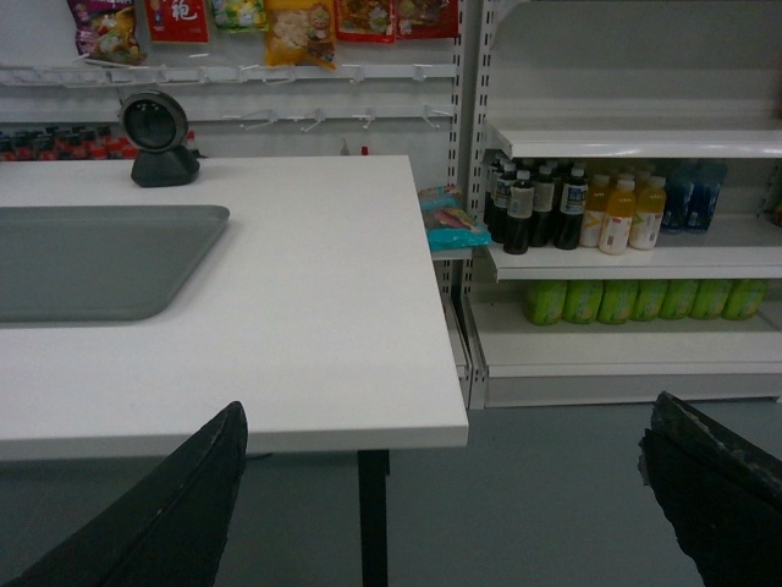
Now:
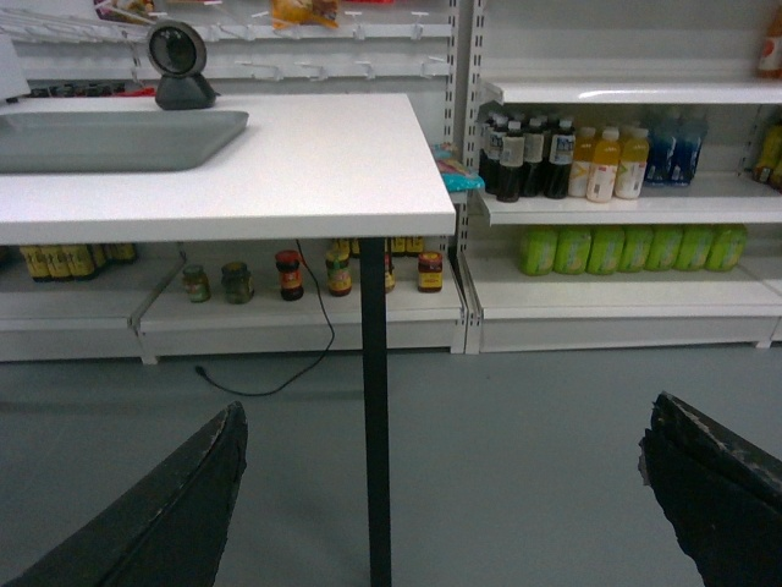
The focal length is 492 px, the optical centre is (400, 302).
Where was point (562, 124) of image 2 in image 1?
[574, 173]
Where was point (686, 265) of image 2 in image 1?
[702, 314]
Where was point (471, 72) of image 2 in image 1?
[476, 113]
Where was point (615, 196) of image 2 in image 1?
[629, 246]
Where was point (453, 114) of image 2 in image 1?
[458, 155]
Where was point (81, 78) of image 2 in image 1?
[63, 121]
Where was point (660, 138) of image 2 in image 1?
[677, 183]
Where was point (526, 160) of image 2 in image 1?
[535, 210]
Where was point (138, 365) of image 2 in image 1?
hidden
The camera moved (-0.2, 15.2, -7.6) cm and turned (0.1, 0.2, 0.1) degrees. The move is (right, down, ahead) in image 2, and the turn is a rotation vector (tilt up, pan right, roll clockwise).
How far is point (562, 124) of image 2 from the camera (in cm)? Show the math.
Match in image 1: (574, 173)
Lens distortion: small
Without the rotation = (574, 173) rotated by (-0.1, -0.2, -0.1) degrees = (572, 174)
Shift in y = 174 - 124 = 50 px
Pixels from centre = 174 - 302 = -128 px
Depth = (focal length × move down - pixels from centre × move ahead) / shift = (492 × 15.2 - (-128) × (-7.6)) / 50 = (7478.4 - 972.8) / 50 = 6505.6 / 50 = 130.1 cm
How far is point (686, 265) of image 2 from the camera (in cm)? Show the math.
Match in image 1: (702, 314)
Lens distortion: small
Without the rotation = (702, 314) rotated by (-0.1, -0.2, -0.1) degrees = (700, 314)
Shift in y = 314 - 265 = 49 px
Pixels from centre = 314 - 302 = 12 px
Depth = (focal length × move down - pixels from centre × move ahead) / shift = (492 × 15.2 - 12 × (-7.6)) / 49 = (7478.4 - (-91.2)) / 49 = 7569.6 / 49 = 154.5 cm
